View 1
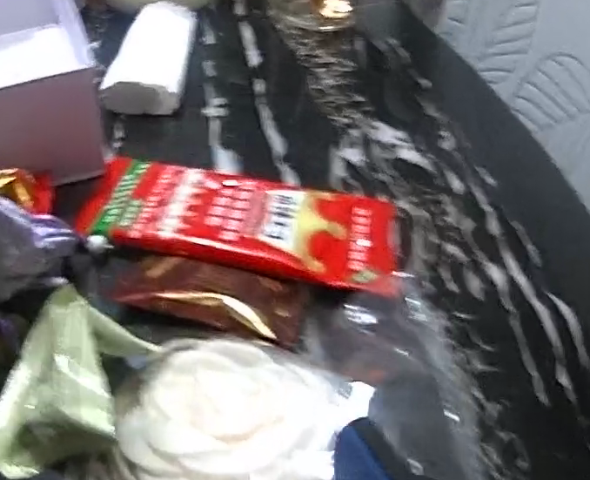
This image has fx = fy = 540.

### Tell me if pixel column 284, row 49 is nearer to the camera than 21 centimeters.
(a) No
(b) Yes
(a) No

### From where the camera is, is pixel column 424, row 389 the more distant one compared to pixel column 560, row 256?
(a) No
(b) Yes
(a) No

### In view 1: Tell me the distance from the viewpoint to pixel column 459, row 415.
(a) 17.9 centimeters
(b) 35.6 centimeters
(a) 17.9 centimeters

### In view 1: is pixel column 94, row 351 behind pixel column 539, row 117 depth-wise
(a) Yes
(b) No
(b) No

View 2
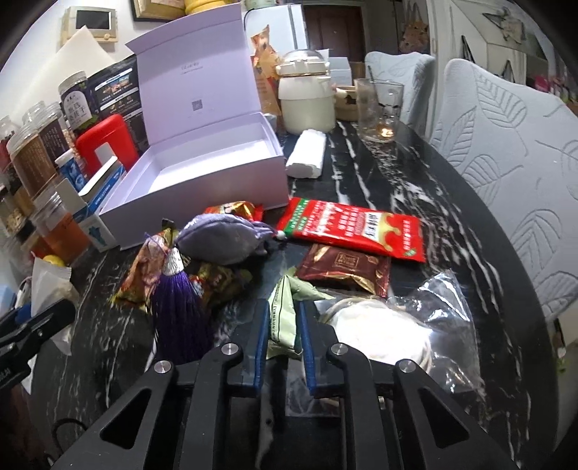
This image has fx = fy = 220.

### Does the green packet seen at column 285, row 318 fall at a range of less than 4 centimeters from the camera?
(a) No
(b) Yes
(a) No

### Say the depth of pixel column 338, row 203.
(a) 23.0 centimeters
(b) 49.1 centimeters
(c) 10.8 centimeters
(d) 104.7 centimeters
(a) 23.0 centimeters

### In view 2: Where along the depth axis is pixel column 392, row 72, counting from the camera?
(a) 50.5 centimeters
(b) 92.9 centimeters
(a) 50.5 centimeters

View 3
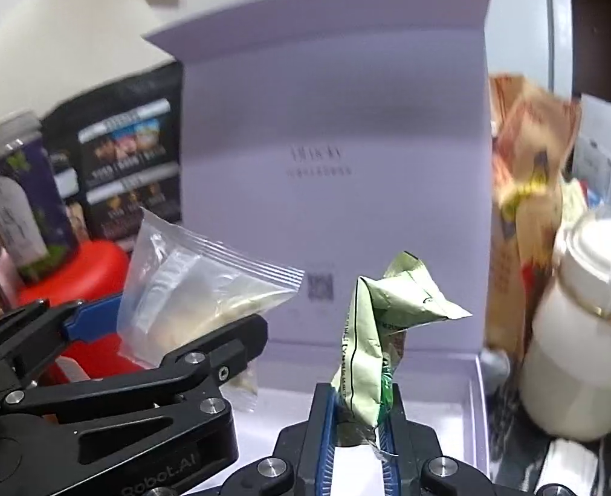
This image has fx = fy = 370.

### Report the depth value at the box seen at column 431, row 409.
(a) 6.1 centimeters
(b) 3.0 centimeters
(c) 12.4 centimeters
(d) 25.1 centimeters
(d) 25.1 centimeters

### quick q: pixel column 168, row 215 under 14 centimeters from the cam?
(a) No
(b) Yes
(a) No

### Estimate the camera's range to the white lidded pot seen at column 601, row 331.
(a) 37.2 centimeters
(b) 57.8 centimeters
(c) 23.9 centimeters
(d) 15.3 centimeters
(d) 15.3 centimeters

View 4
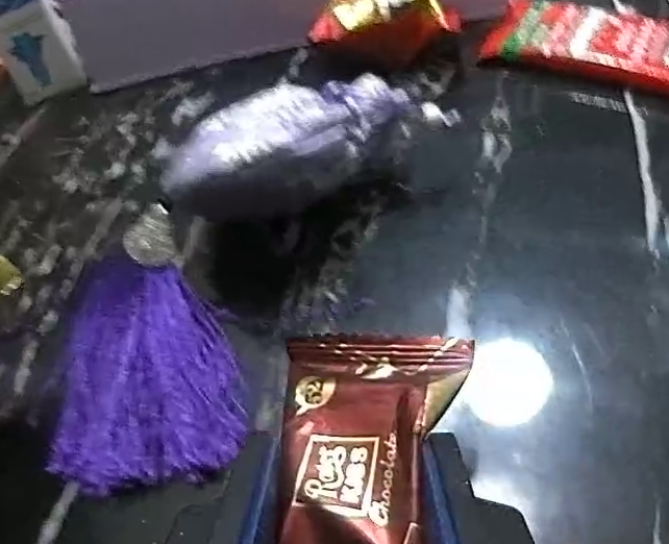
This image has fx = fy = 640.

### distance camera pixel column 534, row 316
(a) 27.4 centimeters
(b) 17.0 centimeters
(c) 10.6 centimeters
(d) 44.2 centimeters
(b) 17.0 centimeters

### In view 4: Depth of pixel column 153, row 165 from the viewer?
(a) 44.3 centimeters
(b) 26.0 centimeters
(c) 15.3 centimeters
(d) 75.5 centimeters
(b) 26.0 centimeters

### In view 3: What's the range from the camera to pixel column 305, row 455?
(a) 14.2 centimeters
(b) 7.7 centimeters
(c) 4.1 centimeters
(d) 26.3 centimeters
(b) 7.7 centimeters

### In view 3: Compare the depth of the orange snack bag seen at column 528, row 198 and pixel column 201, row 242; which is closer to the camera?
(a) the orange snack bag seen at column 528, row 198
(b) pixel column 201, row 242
(b) pixel column 201, row 242

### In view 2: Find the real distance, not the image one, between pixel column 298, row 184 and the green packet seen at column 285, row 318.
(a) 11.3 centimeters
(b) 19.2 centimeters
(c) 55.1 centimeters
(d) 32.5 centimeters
(b) 19.2 centimeters

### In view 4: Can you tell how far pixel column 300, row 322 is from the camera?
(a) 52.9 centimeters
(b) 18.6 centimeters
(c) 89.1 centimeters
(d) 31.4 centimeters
(b) 18.6 centimeters

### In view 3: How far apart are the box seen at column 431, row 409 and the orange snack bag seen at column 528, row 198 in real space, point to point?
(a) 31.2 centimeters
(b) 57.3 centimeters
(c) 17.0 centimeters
(c) 17.0 centimeters

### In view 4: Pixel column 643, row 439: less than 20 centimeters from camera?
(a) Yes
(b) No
(a) Yes

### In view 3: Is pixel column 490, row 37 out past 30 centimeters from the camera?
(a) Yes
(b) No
(a) Yes

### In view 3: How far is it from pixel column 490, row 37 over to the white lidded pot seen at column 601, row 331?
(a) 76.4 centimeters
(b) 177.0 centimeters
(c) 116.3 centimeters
(a) 76.4 centimeters

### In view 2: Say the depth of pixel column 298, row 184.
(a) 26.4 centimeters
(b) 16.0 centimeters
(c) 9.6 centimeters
(a) 26.4 centimeters

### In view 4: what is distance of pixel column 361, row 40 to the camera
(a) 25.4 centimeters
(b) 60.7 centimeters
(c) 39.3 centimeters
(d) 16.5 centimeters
(a) 25.4 centimeters

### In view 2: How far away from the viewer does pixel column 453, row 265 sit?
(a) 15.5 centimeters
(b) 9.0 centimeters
(a) 15.5 centimeters

